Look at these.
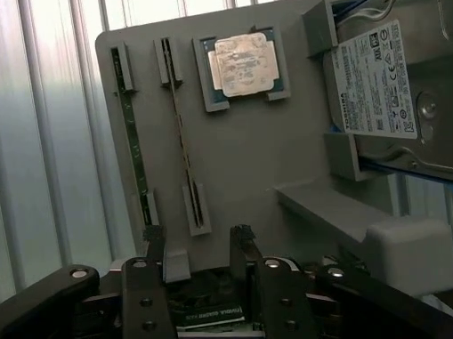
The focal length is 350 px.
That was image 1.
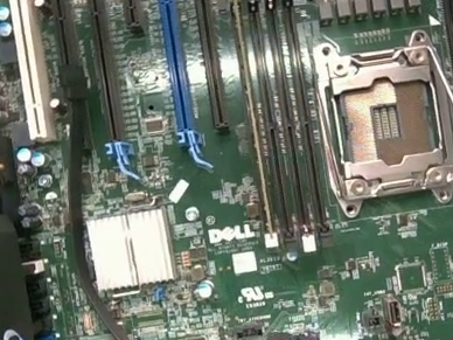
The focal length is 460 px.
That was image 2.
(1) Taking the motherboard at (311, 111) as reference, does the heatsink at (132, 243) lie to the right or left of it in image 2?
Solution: Left.
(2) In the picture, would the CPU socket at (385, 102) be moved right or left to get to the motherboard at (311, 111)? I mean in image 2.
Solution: Left.
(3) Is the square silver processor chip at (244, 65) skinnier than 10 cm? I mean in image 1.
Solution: Yes.
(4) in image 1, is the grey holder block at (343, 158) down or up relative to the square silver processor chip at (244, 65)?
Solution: Down.
